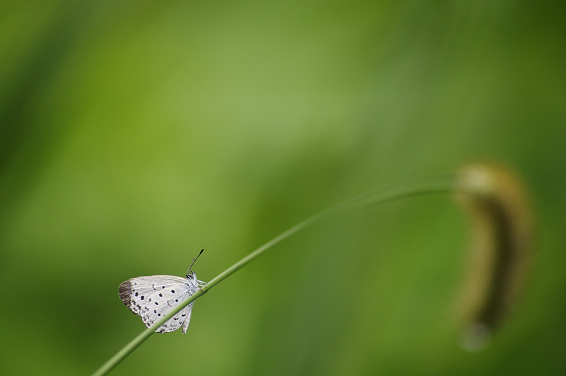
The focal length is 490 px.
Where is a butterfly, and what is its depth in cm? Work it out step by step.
Position in the image: (161, 298)
Opposite edges: (120, 298), (205, 283)
Span in the image = √((205 - 120)² + (298 - 283)²) = 86 px
Actual span ≈ 1.4 cm
Depth = focal length × actual span / span in the image = 490 × 1.4 / 86 = 8.0 cm
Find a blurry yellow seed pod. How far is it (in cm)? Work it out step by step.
Position in the image: (493, 249)
Opposite edges: (481, 349), (498, 167)
Span in the image = √((498 - 481)² + (349 - 167)²) = 183 px
Actual span ≈ 3.7 cm
Depth = focal length × actual span / span in the image = 490 × 3.7 / 183 = 9.9 cm
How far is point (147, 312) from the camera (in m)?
0.080
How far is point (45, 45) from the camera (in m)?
0.093
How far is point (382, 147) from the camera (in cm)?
11.1
